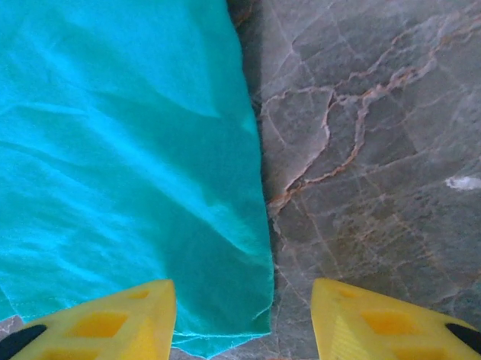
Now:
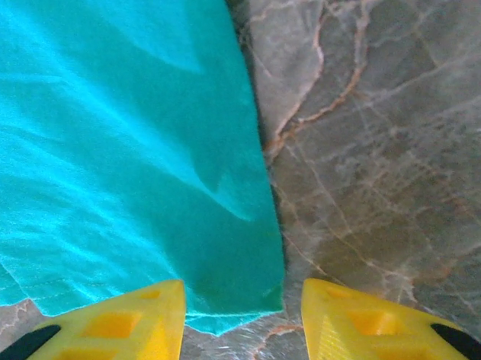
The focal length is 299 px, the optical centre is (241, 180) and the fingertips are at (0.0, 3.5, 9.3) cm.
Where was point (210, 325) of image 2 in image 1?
[201, 348]
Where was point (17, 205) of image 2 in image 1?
[20, 223]
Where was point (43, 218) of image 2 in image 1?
[45, 237]
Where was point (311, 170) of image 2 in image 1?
[311, 222]
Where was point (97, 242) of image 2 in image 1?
[98, 262]
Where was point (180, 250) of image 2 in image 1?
[179, 272]
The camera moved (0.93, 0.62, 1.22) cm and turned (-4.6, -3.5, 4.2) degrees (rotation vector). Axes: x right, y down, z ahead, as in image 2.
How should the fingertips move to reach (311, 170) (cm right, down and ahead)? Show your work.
Match in image 1: (311, 222)
Lens distortion: small
Without the rotation = (311, 222) rotated by (4.6, 3.5, -4.2) degrees = (332, 192)
Shift in y = 192 - 170 = 22 px
Pixels from centre = 192 - 180 = 12 px
Depth = (focal length × move down - pixels from centre × move ahead) / shift = (299 × 0.62 - 12 × 1.22) / 22 = (185.38 - 14.64) / 22 = 170.74 / 22 = 7.8 cm
Right of the camera = (x - centre x) × depth / focal length = (311 - 241) × 7.8 / 299 = 1.8 cm
Down from the camera = (y - centre y) × depth / focal length = (170 - 180) × 7.8 / 299 = -0.3 cm
From the fingertips = (right, down, depth) - fingertips = (1.8, -0.3, 7.8) - (0.0, 3.5, 9.3) = (1.8, -3.8, -1.5) cm
Between the fingers? no
